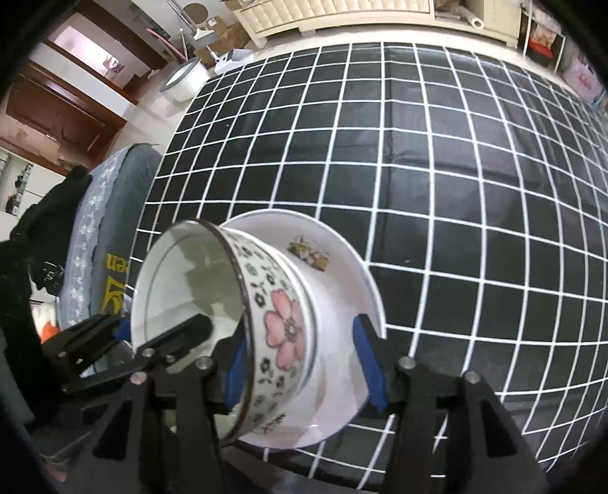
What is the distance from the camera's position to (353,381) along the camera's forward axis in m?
0.130

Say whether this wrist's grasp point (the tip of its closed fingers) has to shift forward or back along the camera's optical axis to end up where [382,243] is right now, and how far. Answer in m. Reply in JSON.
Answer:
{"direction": "forward", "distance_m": 0.055}

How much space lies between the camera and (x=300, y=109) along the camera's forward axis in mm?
245

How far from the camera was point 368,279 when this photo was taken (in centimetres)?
13.5

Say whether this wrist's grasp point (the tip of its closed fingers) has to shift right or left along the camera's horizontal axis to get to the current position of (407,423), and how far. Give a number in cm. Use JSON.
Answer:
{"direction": "right", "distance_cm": 2.8}

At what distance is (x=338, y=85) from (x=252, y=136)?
5.11 inches

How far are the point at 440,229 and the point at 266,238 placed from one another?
14.3cm

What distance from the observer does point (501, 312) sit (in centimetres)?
13.7

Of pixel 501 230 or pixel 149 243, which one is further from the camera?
pixel 149 243

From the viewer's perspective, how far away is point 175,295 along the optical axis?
12.7 centimetres

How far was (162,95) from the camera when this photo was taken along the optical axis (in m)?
1.495

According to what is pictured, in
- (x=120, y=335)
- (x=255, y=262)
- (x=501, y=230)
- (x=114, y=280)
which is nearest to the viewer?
(x=255, y=262)

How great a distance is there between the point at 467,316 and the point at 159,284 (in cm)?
22.1

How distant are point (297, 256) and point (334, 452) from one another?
182 mm

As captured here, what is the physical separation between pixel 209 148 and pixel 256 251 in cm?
27.8

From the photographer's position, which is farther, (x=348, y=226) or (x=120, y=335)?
(x=348, y=226)

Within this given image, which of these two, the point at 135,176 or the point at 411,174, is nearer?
the point at 411,174

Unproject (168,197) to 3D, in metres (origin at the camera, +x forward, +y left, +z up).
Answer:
(0.296, 0.204, 0.091)

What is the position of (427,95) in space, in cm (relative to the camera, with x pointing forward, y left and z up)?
(19.3, -14.3, 18.9)

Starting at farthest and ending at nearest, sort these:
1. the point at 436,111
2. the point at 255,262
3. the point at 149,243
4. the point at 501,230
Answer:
1. the point at 149,243
2. the point at 436,111
3. the point at 501,230
4. the point at 255,262

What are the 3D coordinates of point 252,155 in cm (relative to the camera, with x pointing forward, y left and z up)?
(25.2, 6.1, 12.2)

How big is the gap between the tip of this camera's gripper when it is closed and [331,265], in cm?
4.5

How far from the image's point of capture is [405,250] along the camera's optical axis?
176 mm

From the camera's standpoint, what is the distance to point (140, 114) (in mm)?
1616

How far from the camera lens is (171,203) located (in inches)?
11.43

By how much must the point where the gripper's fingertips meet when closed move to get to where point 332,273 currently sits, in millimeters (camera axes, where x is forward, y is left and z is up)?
(29, -18, 26)

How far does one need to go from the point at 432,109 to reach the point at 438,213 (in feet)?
0.427
